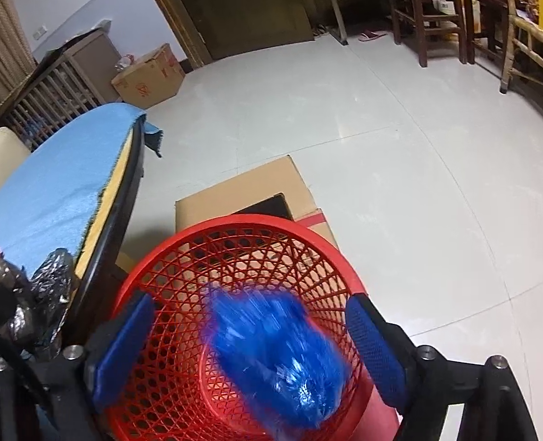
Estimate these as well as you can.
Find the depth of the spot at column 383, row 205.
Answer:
About 34.3 in from the camera.
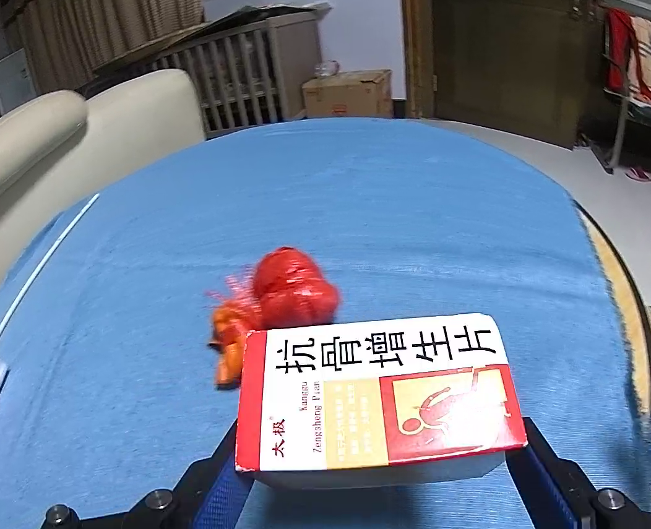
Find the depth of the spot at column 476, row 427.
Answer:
About 3.4 in from the camera.
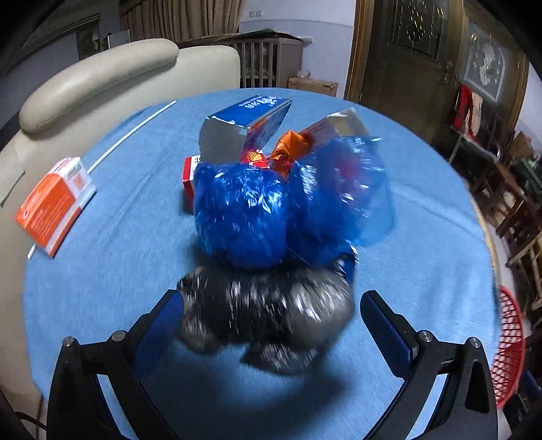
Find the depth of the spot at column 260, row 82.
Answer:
About 64.2 in from the camera.
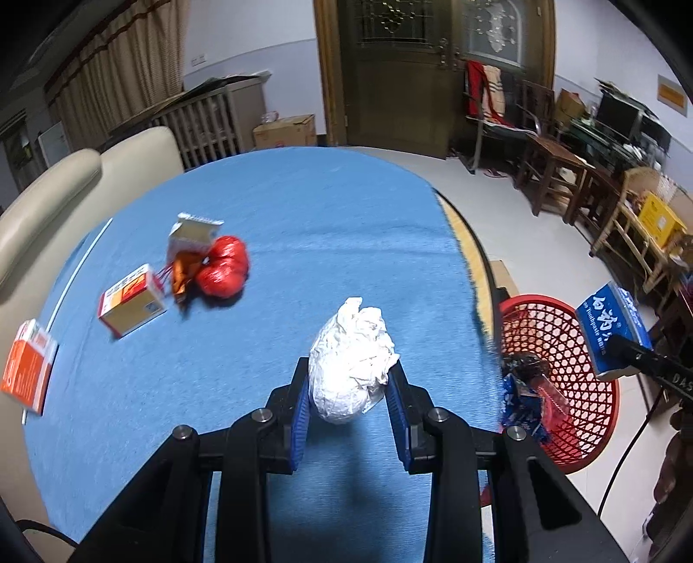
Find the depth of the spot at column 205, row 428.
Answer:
About 6.9 in from the camera.
